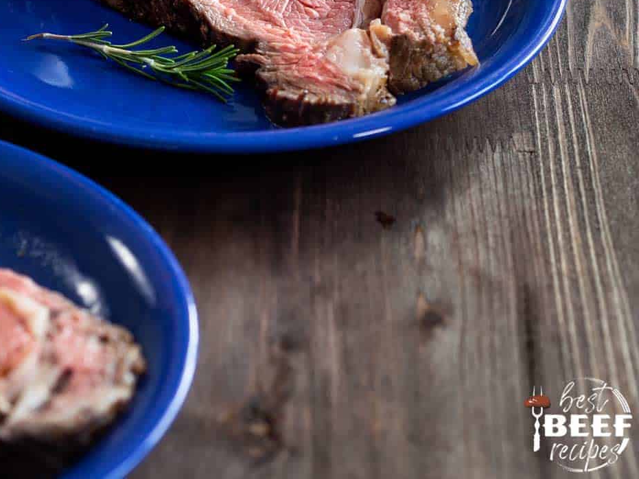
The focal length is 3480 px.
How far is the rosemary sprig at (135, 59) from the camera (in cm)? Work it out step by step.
Endpoints: (31, 35), (230, 96)
Physical span ≈ 6.6 cm
Apparent span = √((230 - 31)² + (96 - 35)²) = 208 px
Distance from the camera = focal length · physical span / apparent span = 3480 · 6.6 / 208 = 110.4 cm
